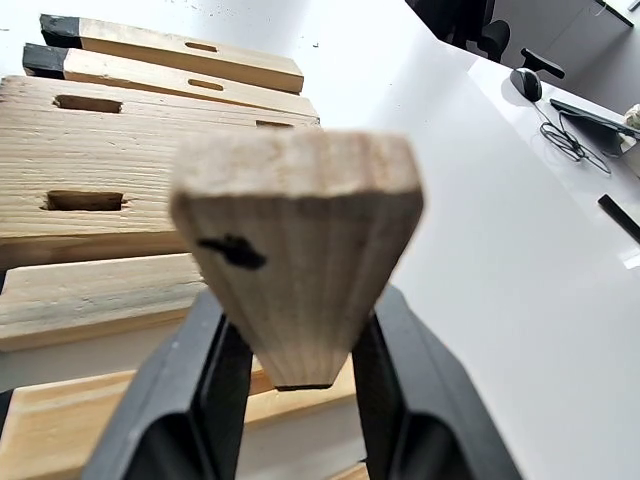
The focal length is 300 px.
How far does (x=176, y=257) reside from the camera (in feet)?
0.534

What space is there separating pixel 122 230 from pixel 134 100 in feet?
0.359

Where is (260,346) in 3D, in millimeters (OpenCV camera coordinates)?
(-12, 20, 70)

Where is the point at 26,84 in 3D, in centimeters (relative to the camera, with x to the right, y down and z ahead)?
(-17.7, -10.8, 18.3)

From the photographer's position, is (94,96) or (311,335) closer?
(311,335)

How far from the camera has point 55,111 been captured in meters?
0.180

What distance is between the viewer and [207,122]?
0.723 ft

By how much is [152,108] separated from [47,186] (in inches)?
3.54

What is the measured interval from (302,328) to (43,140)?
0.197m

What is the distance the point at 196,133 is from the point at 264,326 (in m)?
0.192

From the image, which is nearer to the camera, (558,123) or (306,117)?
(306,117)

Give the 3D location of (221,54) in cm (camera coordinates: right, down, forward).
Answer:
(-8.4, -18.7, 28.0)

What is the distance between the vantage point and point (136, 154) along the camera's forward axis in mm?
184

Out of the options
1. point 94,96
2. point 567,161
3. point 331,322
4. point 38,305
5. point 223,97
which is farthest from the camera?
point 567,161

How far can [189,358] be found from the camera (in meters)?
0.060

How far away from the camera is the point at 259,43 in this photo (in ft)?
1.193

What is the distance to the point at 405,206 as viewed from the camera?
40 millimetres

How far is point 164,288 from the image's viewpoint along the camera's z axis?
152 mm

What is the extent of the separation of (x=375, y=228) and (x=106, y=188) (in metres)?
0.176

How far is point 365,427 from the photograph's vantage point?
0.073 meters

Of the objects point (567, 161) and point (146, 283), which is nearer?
point (146, 283)

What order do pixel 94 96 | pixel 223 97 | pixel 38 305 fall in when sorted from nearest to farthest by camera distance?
pixel 38 305
pixel 94 96
pixel 223 97
